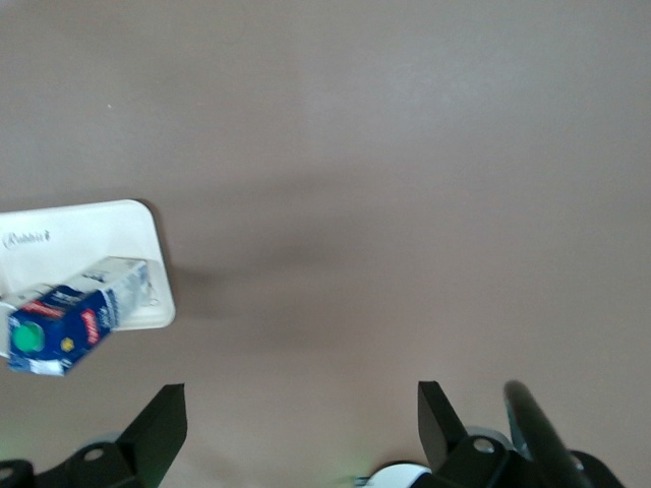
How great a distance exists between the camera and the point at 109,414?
747 mm

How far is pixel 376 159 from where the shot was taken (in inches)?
22.24

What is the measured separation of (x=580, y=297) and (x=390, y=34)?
47.6 cm

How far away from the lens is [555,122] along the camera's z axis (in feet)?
1.734

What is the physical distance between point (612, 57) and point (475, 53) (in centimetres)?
17.2

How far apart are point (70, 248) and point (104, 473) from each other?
26.34 inches

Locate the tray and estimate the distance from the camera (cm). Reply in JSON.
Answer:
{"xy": [86, 239], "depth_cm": 64.1}

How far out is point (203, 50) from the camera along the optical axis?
21.43 inches

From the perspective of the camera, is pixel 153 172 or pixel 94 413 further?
pixel 94 413

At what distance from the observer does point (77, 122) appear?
0.590 metres

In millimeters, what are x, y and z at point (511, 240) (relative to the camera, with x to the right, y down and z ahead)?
(271, -8, 580)

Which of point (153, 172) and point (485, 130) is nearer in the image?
point (485, 130)

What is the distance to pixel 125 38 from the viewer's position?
0.549 m

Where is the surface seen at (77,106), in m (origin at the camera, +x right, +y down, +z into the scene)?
(-0.374, -0.209, 0.583)

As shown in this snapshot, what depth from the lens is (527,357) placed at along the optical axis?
24.88 inches

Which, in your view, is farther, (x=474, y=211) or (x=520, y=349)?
(x=520, y=349)

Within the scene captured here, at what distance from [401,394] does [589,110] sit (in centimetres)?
51.4

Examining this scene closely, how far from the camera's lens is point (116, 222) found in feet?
2.057
